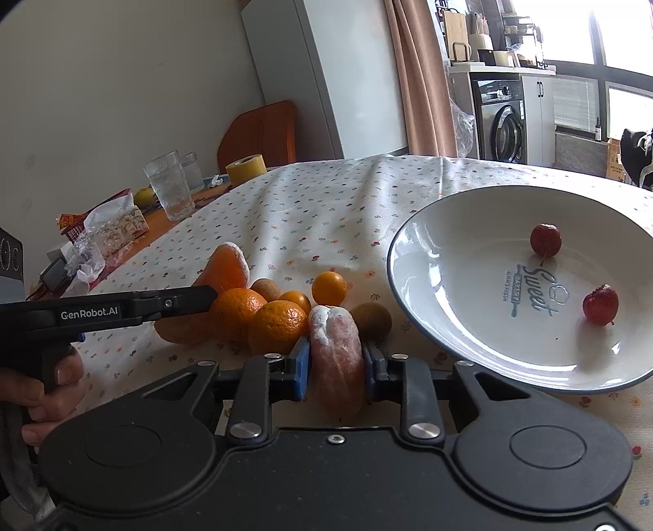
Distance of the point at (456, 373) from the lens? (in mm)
81 millimeters.
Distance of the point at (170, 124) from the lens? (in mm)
1083 millimeters.
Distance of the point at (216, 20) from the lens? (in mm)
976 millimeters.
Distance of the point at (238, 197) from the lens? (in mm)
494 millimeters.
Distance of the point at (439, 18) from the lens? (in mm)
1120 millimeters.
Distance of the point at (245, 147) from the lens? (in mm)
1194 millimeters.
